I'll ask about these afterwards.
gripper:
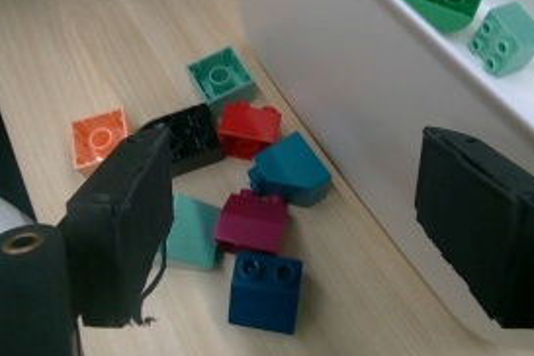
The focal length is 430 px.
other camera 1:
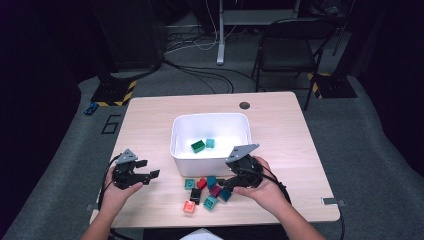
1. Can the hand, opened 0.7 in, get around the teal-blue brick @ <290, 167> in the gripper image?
no
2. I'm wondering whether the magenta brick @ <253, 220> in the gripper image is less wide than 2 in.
yes
